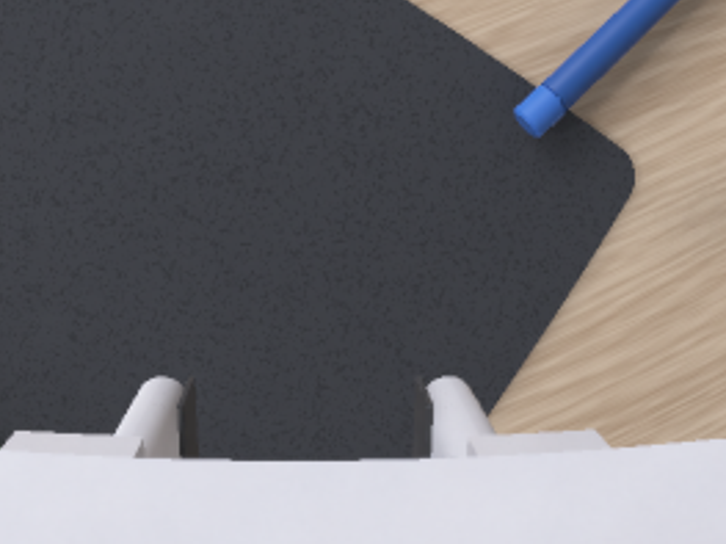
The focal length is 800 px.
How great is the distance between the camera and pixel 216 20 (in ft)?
0.78

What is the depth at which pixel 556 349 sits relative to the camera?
10.70 inches

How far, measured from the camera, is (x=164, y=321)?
0.836ft

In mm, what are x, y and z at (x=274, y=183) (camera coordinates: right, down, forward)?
(-28, -28, 250)

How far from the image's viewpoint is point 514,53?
0.25 metres

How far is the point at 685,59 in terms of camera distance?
0.841 feet

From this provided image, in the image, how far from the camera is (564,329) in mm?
271

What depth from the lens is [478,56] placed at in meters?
0.25

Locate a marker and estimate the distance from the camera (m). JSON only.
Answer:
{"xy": [636, 17], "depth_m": 0.238}

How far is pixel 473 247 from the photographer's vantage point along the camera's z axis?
0.853 feet
